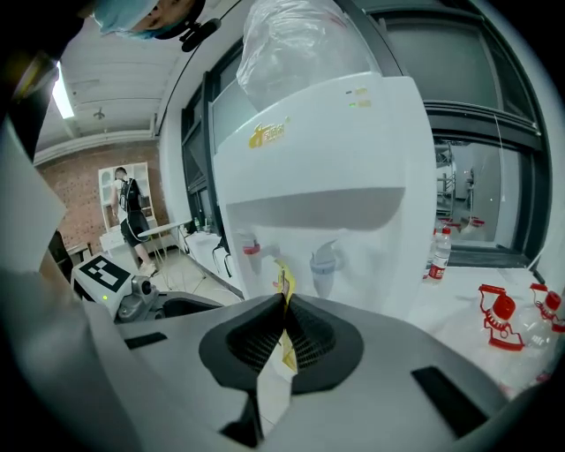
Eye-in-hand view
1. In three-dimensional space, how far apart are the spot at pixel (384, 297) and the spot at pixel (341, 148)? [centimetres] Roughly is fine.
About 18 centimetres, straight-line.
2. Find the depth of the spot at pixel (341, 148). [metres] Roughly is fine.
Somewhere near 0.10 metres.
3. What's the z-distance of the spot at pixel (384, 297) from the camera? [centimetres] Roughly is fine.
It's 13 centimetres away.
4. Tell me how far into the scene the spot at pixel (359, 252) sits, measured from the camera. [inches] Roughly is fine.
Maybe 6 inches.
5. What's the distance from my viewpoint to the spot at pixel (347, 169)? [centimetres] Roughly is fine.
10 centimetres from the camera.
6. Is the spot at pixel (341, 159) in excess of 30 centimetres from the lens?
no
